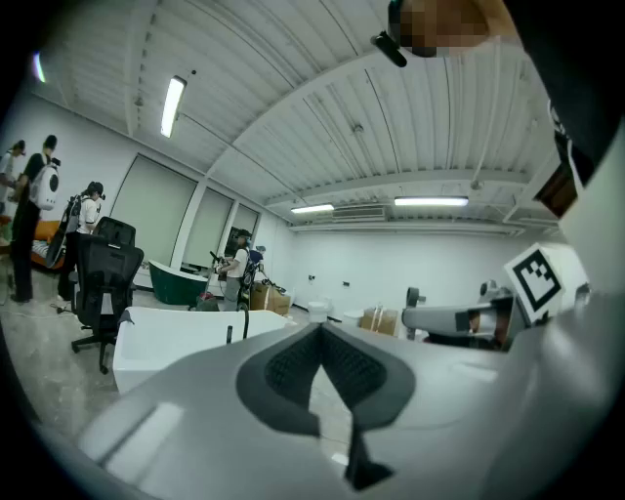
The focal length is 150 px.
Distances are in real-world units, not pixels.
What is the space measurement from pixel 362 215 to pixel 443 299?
8.146ft

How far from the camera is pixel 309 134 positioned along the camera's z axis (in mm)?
1623

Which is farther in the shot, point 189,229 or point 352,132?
point 189,229

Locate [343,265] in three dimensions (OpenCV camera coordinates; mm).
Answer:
(735, 394, 3784)

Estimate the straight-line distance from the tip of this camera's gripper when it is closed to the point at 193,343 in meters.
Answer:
1.051

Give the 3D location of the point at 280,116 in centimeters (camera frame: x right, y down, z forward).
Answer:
(-41.6, -161.8, 139.1)

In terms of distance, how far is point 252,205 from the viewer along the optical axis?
373.1 centimetres

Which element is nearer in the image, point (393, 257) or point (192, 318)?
point (192, 318)

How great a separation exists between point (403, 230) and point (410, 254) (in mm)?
577

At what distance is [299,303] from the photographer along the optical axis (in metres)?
4.191

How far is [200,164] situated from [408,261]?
4.914 m

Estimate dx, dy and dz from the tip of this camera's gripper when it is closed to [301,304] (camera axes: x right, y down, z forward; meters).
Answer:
(-0.416, 1.537, 4.039)

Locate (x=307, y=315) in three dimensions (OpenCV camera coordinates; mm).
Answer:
(-200, 1643, 3473)

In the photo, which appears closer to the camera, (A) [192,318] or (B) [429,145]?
(A) [192,318]

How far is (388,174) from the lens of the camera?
2025mm

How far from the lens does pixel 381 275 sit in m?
3.207

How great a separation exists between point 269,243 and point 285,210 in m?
1.103

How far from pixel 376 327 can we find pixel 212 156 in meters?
4.346

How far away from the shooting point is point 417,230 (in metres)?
2.945

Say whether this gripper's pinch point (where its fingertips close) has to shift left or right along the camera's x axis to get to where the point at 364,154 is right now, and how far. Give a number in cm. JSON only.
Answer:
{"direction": "right", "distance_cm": 68.8}

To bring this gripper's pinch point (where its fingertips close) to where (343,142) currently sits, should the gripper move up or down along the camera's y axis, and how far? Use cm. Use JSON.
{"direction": "up", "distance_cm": 147.5}

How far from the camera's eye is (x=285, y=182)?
284.7cm

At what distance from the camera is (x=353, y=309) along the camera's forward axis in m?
3.347

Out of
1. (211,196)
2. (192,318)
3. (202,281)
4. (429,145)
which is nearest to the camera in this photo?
(192,318)

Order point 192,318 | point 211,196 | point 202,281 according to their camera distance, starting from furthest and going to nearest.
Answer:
point 211,196, point 202,281, point 192,318

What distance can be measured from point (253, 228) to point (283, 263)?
4.902 feet

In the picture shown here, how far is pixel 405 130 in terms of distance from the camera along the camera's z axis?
4.089 feet
